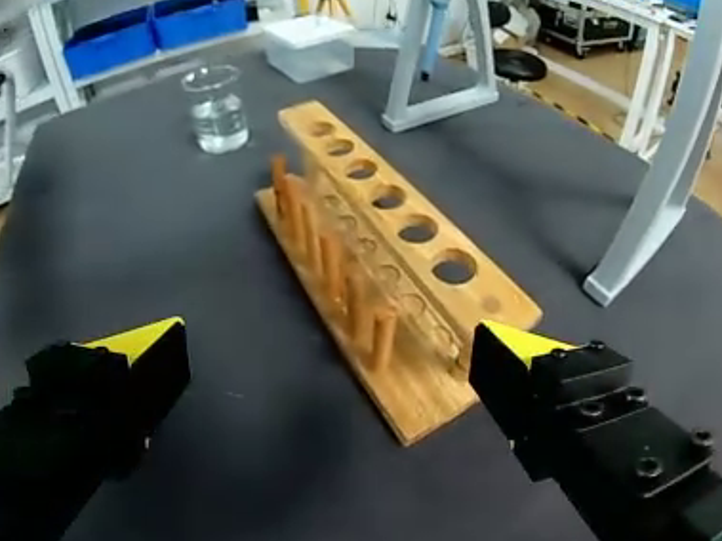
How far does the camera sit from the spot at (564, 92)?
2174 millimetres

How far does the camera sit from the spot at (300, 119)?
285 millimetres

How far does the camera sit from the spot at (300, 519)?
185 millimetres

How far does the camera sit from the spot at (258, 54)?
627 millimetres

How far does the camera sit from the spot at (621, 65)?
2498 millimetres

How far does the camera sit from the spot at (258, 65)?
589 millimetres

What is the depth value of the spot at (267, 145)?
418 millimetres

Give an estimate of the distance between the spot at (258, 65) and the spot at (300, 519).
637 millimetres

